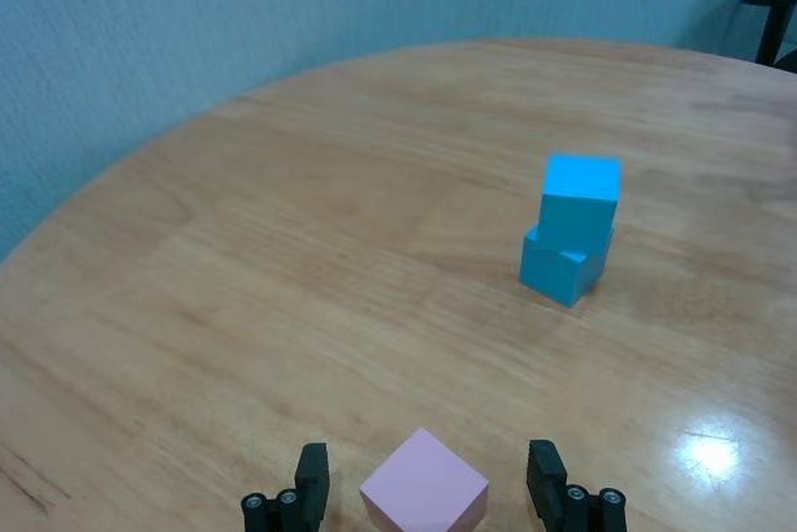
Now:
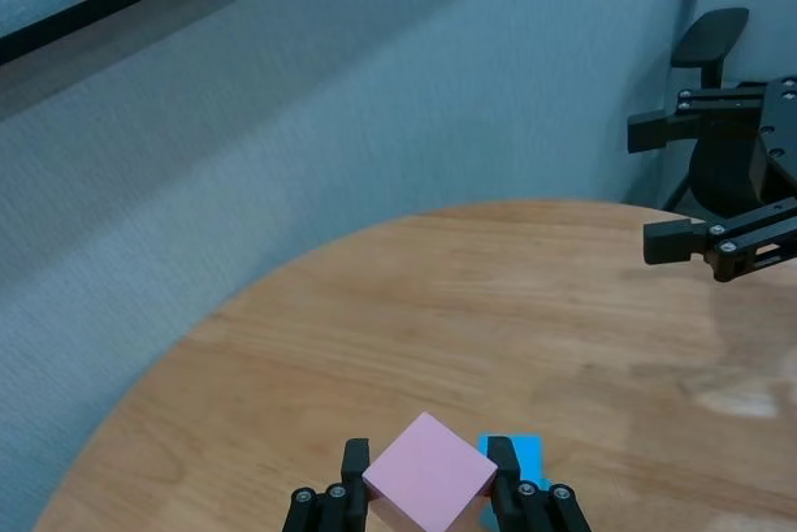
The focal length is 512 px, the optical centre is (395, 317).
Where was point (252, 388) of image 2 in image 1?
[277, 157]
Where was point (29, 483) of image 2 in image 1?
[14, 218]
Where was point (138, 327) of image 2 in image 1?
[159, 79]
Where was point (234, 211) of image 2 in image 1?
out of view
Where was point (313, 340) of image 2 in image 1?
[349, 125]
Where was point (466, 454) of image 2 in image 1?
moved
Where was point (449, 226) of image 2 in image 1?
[508, 52]
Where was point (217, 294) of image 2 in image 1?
[247, 77]
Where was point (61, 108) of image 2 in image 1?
out of view
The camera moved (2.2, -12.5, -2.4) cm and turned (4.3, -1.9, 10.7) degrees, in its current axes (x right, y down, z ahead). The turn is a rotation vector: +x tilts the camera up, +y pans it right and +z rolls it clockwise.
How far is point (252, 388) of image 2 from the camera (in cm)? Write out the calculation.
Same point in image 1: (277, 157)
Lens distortion: small
With the camera's turn undone = (277, 157) rotated by (-4.3, 1.9, -10.7) degrees = (273, 221)
Disparity in y = 221 - 388 = -167 px
Pixels from centre = 221 - 317 = -96 px
Depth = (focal length · move down - pixels from centre · move ahead) / disparity = (512 · (-12.5) - (-96) · (-2.4)) / (-167) = (-6400 - 230.4) / (-167) = -6630.4 / (-167) = 39.7 cm
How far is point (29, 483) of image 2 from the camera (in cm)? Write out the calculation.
Same point in image 1: (14, 218)
Lens distortion: small
With the camera's turn undone = (14, 218) rotated by (-4.3, 1.9, -10.7) degrees = (34, 327)
Disparity in y = 327 - 483 = -156 px
Pixels from centre = 327 - 317 = 10 px
Depth = (focal length · move down - pixels from centre · move ahead) / disparity = (512 · (-12.5) - 10 · (-2.4)) / (-156) = (-6400 - (-24)) / (-156) = -6376 / (-156) = 40.9 cm
